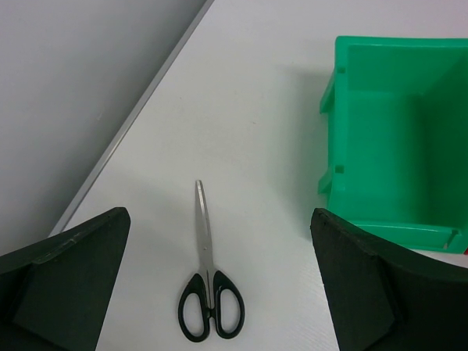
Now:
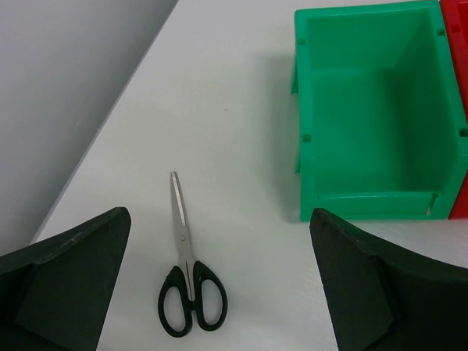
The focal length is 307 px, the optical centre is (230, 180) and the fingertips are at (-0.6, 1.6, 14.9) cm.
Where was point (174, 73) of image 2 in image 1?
[205, 80]
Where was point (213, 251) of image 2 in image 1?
[234, 261]
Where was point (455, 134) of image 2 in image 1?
out of view
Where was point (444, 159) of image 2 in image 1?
out of view
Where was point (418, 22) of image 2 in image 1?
[456, 59]
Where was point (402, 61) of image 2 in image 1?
[434, 91]
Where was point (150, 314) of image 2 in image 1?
[169, 317]
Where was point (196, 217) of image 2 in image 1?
[219, 228]
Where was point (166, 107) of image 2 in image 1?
[195, 113]
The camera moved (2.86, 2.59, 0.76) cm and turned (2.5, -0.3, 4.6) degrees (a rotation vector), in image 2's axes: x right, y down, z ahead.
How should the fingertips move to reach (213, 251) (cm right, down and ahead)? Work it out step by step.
In image 1: (234, 261)
Lens distortion: small
Without the rotation = (234, 261) rotated by (-2.5, 0.3, -4.6) degrees = (243, 275)
Shift in x = 243 - 213 = 30 px
Pixels from centre = 243 - 230 = 13 px
Depth = (focal length × move right - pixels from centre × move ahead) / shift = (307 × 2.86 - 13 × 0.76) / 30 = (878.02 - 9.88) / 30 = 868.14 / 30 = 28.9 cm
Right of the camera = (x - centre x) × depth / focal length = (213 - 230) × 28.9 / 307 = -1.6 cm
Down from the camera = (y - centre y) × depth / focal length = (251 - 180) × 28.9 / 307 = 6.7 cm
Offset = (right, down, depth) - fingertips = (-1.6, 6.7, 28.9) - (-0.6, 1.6, 14.9) = (-1.0, 5.1, 14.0) cm
Between the fingers? no
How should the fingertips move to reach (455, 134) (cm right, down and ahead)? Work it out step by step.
In image 1: out of view, so can't triangulate
Depth ≈ 21.7 cm
Right of the camera ≈ 16.2 cm
Down from the camera ≈ -3.3 cm
Offset = (right, down, depth) - fingertips = (16.2, -3.3, 21.7) - (-0.6, 1.6, 14.9) = (16.8, -4.9, 6.8) cm
Between the fingers? no
